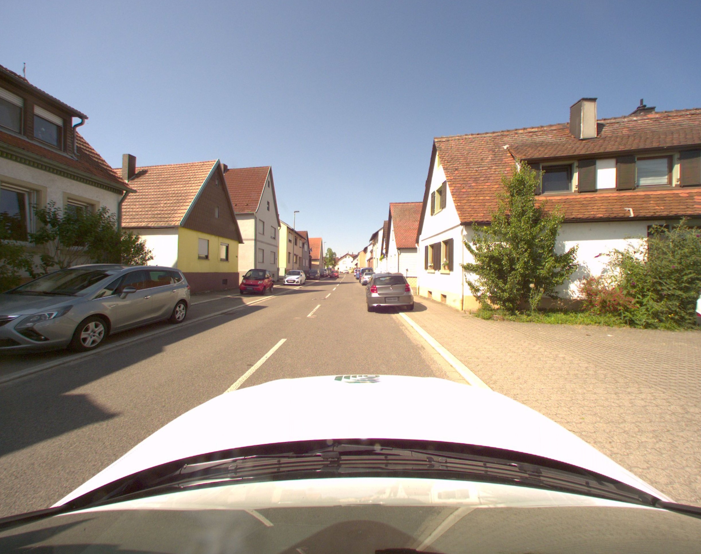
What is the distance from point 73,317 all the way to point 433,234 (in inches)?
504

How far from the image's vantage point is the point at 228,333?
701 centimetres

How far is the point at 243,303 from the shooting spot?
42.7 feet

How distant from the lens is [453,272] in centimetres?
1123

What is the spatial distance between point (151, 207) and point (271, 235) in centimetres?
1502

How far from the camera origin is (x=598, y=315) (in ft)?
25.8

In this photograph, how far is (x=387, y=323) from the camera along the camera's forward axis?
7.97 m

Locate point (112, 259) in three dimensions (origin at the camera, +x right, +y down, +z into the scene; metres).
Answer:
(-8.21, -0.60, 9.64)

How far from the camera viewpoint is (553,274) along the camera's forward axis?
821cm

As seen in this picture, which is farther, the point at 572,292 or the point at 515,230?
the point at 572,292

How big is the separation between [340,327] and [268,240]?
23687mm

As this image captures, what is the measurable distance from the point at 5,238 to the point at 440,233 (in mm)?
13890

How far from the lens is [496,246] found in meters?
8.73

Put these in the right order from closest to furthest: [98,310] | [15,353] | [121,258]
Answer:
1. [15,353]
2. [98,310]
3. [121,258]

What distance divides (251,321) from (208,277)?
10.6 m

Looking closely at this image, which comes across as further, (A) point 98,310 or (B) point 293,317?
(B) point 293,317

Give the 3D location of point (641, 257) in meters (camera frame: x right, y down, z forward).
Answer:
(8.81, -0.59, 8.27)

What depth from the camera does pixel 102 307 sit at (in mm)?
5646

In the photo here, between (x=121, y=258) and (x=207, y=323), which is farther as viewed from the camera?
(x=121, y=258)

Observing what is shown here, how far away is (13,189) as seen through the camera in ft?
25.3

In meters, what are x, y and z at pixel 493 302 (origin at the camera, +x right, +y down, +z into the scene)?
(4.99, 0.88, 9.67)

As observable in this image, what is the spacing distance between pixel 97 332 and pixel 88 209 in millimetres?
7083

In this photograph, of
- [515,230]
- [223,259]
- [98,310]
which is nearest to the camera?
[98,310]
